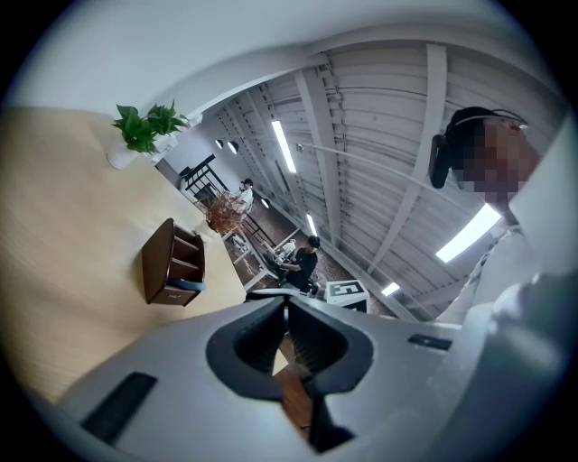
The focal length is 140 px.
Operator: Find which of the spot at column 408, row 273 and the organizer near column 172, row 267 lies farther from the camera.
Robot: The spot at column 408, row 273, it's more distant.
Operator: Find which of the spot at column 340, row 137 and the spot at column 258, row 153 lies farther from the camera.
Robot: The spot at column 258, row 153, it's more distant.
Operator: Find which of the spot at column 340, row 296 and the spot at column 310, row 124 lies farther from the camera.
Robot: The spot at column 310, row 124, it's more distant.
Operator: In this picture, how far from the camera is the spot at column 410, row 241, in meters? A rough figure will do.
Robot: Depth: 1.9 m.
Operator: The organizer near column 172, row 267 and the spot at column 310, row 124: distance, in meters? A rough figure will do.
Robot: Roughly 2.1 m in a straight line.
